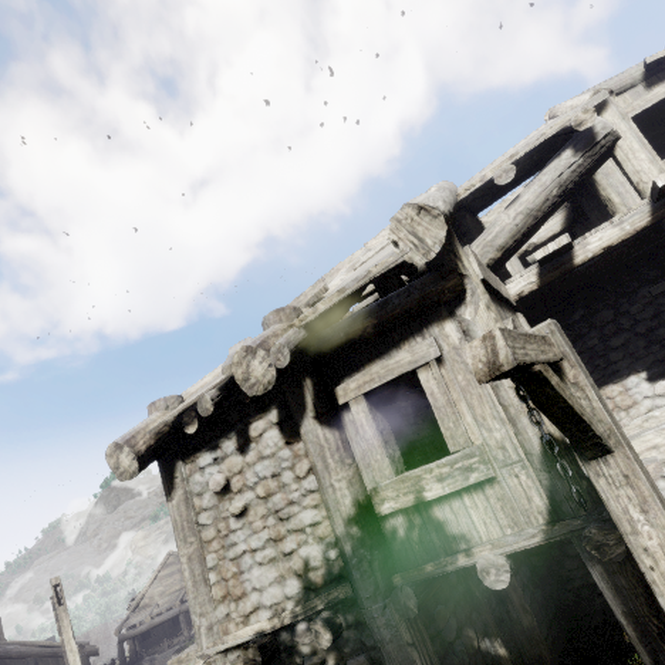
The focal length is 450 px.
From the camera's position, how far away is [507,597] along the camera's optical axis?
6.81 metres

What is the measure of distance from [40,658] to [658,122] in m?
38.7

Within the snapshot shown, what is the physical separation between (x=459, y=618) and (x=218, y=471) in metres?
3.59

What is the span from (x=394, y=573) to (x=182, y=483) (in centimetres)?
326

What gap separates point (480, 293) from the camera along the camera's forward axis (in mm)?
4642

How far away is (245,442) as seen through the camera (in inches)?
234

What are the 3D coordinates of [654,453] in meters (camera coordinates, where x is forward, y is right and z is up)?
(5.53, 4.11, -1.56)

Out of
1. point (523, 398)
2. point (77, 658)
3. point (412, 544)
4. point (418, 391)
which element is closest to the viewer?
point (523, 398)

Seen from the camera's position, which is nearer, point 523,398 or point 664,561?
point 523,398

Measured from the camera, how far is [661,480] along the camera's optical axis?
7.22 metres

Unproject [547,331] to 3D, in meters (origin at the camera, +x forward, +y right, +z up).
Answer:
(2.99, 1.44, -0.01)

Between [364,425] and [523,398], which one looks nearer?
[523,398]

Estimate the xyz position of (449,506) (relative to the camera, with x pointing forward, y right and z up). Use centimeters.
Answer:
(449, 120, -180)

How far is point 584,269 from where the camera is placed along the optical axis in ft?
23.3

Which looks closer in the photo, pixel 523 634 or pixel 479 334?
pixel 479 334

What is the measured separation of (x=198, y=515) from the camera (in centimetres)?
620

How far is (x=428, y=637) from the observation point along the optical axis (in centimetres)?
448

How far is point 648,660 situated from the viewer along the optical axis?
3.41 metres

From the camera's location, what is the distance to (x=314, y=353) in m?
5.51

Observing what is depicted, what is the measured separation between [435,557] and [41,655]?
34029mm

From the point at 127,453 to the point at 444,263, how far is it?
4613mm

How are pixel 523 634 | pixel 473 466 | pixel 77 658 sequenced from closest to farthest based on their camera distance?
pixel 473 466
pixel 523 634
pixel 77 658

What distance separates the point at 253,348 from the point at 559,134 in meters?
5.93
